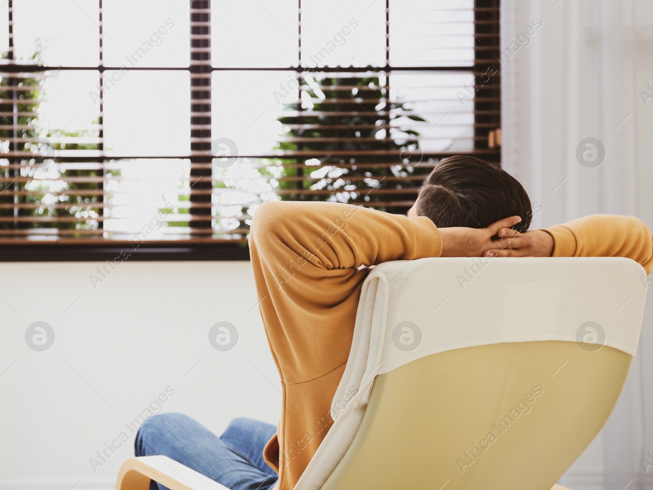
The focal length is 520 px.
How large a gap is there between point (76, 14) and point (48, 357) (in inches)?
51.6

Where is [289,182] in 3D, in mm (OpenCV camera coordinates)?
(-144, -246, 2023)

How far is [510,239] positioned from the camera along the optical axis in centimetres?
82

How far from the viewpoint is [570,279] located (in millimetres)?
722

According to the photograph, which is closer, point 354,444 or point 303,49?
point 354,444

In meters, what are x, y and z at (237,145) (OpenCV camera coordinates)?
(-0.35, -0.39, 2.01)

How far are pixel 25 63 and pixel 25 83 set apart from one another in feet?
0.26

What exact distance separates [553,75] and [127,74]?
159 cm

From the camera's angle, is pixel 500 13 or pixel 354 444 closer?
pixel 354 444

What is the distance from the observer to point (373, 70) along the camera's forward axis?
204cm

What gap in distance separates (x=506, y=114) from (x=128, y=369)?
5.73 feet

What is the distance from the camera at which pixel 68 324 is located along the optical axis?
1933mm

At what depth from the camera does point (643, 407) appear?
1.60 m

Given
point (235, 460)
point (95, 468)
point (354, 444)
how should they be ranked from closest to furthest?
point (354, 444) → point (235, 460) → point (95, 468)

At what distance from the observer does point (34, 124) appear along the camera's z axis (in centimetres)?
194

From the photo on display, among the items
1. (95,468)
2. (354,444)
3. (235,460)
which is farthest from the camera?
(95,468)

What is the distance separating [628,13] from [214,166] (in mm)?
1499

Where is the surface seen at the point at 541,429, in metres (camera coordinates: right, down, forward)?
(0.33, 0.29, 0.81)

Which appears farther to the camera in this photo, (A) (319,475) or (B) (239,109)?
(B) (239,109)

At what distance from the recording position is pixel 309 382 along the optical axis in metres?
0.72

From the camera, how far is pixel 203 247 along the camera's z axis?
6.57 feet

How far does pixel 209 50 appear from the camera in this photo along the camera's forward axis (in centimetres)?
202

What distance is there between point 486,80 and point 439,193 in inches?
56.5
